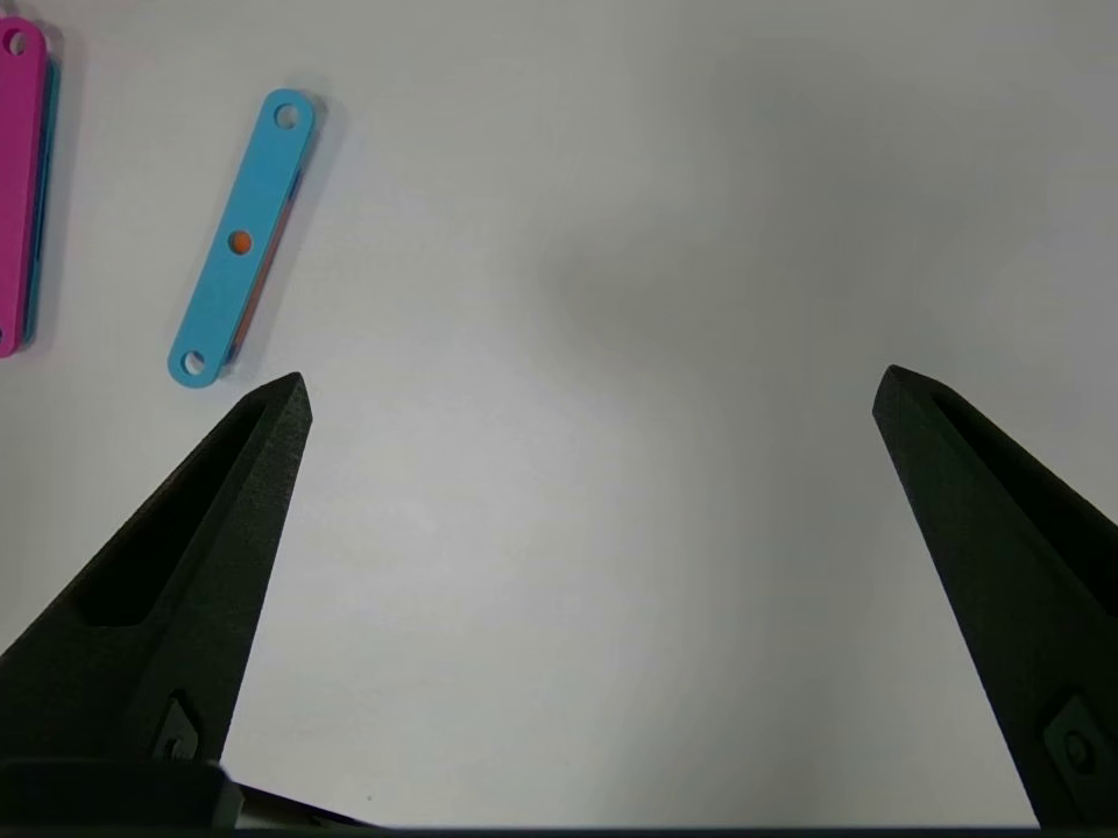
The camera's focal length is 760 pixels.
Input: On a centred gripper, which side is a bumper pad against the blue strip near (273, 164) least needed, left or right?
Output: Right.
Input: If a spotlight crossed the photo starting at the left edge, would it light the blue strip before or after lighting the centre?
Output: Before.
